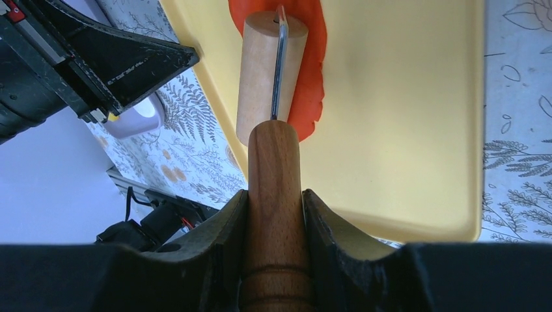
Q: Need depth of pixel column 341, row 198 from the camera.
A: About 26.7 centimetres from the camera.
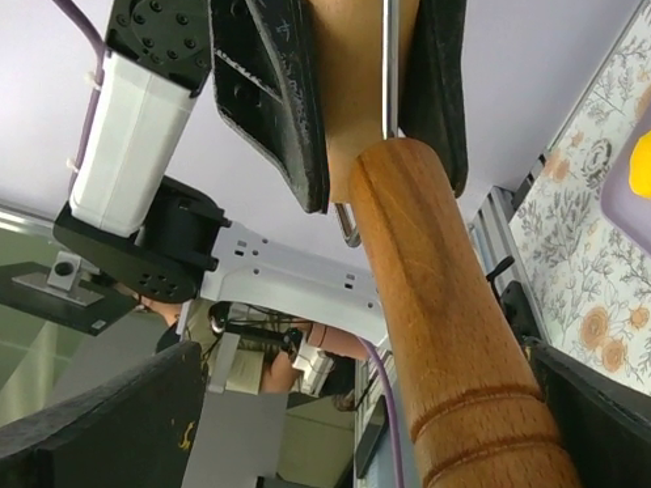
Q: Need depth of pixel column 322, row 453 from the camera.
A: About 318.8 centimetres from the camera.
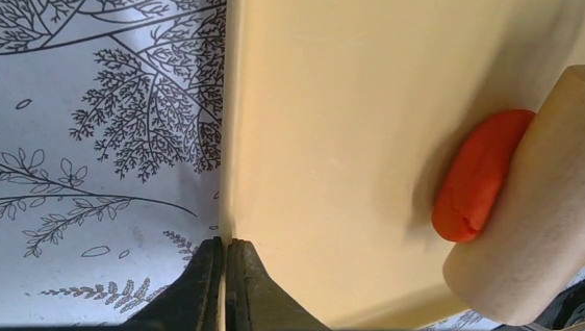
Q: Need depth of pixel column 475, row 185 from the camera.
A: About 17.5 centimetres from the camera.
